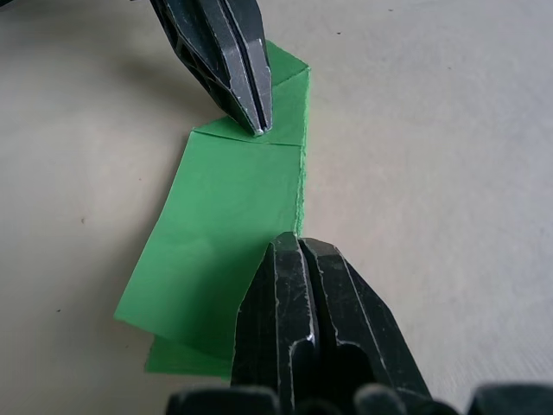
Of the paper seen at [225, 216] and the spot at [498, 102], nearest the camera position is the paper seen at [225, 216].
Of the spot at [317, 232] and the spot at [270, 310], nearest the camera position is the spot at [270, 310].
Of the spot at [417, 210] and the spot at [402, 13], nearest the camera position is the spot at [417, 210].
